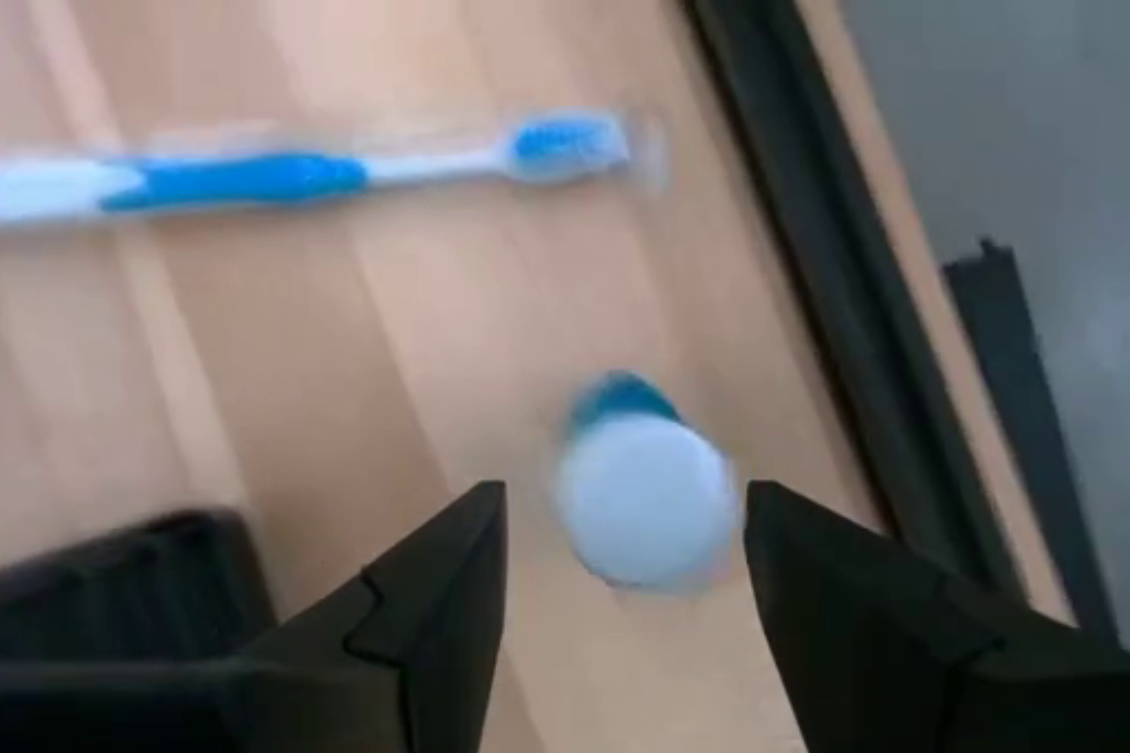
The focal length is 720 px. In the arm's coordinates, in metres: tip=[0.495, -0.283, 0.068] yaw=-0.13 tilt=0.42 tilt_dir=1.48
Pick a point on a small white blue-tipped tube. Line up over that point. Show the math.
Small white blue-tipped tube: at (642, 489)
Going straight down, the gripper lands at: (636, 511)
Error right in the image ≈ -0.001 m
Error up in the image ≈ 0.005 m
Image right, in the arm's axes = (cos(yaw), sin(yaw)) = (cos(-0.13), sin(-0.13)) = (0.992, -0.130)
Image up, in the arm's axes = (-sin(yaw), cos(yaw)) = (0.130, 0.992)
Move = error right × image right + error up × image up = -0.001 × (0.992, -0.130) + 0.005 × (0.130, 0.992) = (0.000, 0.005) m
Target = tip + move = (0.495, -0.283) + (0.000, 0.005) = (0.495, -0.278) m
Distance to move = √(0.000² + 0.005²) = 0.005 m
Lined up already (within 0.02 m)? 0.005 < 0.02, so yes
